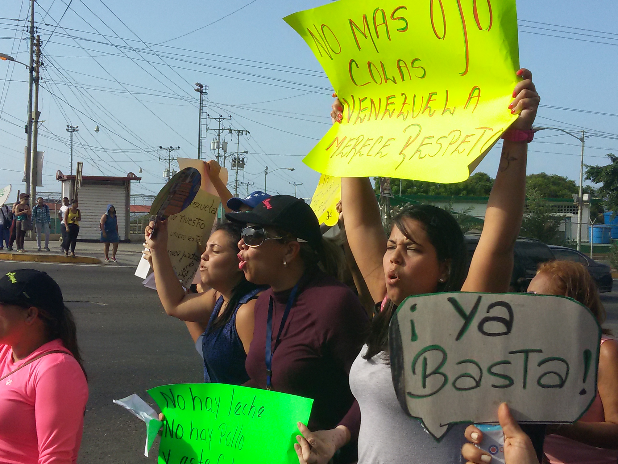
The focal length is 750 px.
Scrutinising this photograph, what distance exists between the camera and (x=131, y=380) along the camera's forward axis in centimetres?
739

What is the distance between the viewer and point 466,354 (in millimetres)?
1554

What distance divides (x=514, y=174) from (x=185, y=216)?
7.11 feet

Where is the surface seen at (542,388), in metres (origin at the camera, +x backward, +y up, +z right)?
(-1.53, -0.32, 0.48)

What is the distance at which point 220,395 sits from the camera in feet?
8.58

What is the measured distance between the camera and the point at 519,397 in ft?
5.03

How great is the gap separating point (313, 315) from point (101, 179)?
108 ft

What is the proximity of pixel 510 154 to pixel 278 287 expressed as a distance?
111 centimetres

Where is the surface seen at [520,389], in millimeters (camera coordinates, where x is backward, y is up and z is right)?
(-1534, -321, 433)

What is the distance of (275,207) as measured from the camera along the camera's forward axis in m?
2.85

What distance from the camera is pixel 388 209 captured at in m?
4.94

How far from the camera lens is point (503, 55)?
6.47 ft

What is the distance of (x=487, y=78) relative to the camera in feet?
6.58

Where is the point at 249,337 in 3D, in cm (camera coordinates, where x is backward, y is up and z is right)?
(-291, -41, -23)

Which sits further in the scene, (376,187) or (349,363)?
(376,187)

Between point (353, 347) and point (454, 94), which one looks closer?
point (454, 94)

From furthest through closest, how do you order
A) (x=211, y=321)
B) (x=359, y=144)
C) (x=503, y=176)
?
(x=211, y=321) > (x=359, y=144) > (x=503, y=176)

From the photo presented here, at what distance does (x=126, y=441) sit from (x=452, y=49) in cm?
451

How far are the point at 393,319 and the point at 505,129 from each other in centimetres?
59

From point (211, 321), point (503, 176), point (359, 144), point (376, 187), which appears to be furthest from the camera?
point (376, 187)

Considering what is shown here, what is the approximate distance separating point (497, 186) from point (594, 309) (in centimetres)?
102

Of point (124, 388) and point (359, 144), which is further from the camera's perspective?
point (124, 388)

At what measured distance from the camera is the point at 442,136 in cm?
205
